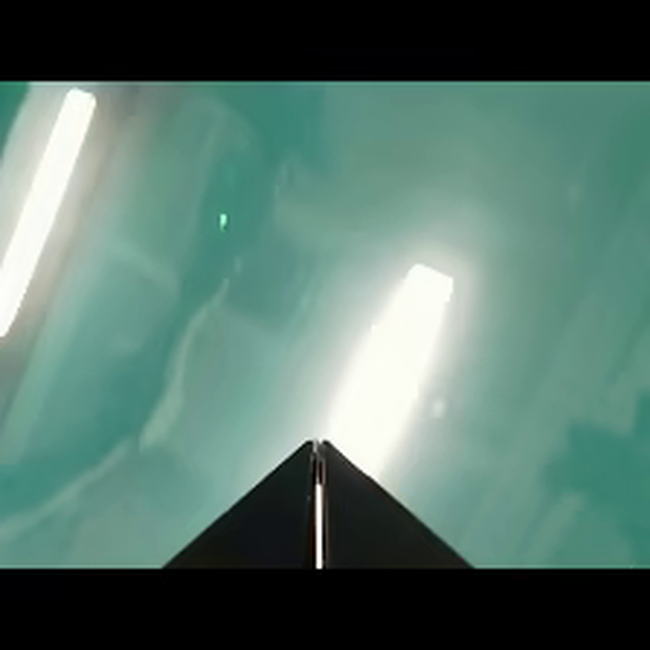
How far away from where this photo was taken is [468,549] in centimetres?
40.0

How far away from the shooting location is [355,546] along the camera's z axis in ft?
0.384

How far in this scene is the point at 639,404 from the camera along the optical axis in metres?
0.364

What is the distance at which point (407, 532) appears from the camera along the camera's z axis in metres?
0.118

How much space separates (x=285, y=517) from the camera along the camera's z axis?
0.122m

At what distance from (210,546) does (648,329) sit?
1.091 ft

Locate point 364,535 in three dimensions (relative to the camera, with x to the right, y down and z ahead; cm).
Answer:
(1.4, 3.1, 11.7)

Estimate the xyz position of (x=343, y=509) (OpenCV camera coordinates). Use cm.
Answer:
(1.2, 2.9, 13.1)

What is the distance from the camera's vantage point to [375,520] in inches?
4.81

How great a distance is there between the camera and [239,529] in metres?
0.117

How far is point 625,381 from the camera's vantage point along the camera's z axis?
367 mm

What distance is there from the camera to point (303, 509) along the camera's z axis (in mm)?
127

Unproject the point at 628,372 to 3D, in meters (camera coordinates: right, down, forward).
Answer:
(0.190, 0.006, 0.367)
